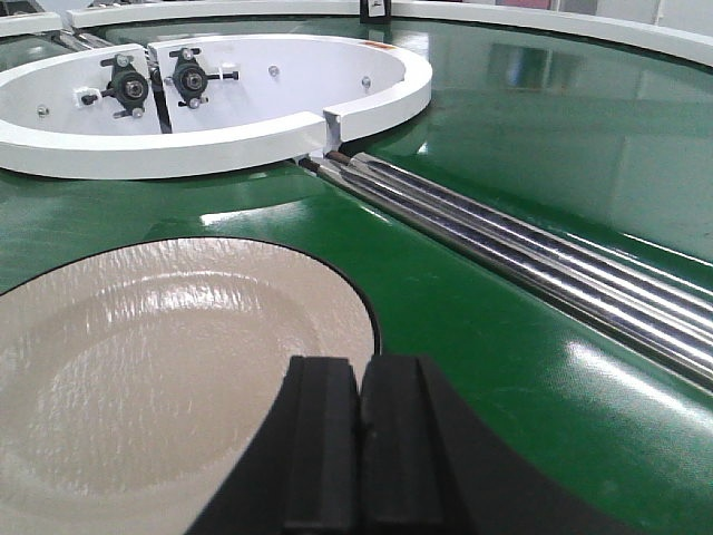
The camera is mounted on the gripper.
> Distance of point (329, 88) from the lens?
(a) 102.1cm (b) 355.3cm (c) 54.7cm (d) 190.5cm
a
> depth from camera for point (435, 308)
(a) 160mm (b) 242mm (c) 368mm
c
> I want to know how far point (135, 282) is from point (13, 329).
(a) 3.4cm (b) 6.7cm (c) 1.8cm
b
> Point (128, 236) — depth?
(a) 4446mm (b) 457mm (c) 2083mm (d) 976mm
b
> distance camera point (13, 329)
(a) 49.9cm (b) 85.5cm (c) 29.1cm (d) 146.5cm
c
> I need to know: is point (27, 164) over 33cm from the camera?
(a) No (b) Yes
b
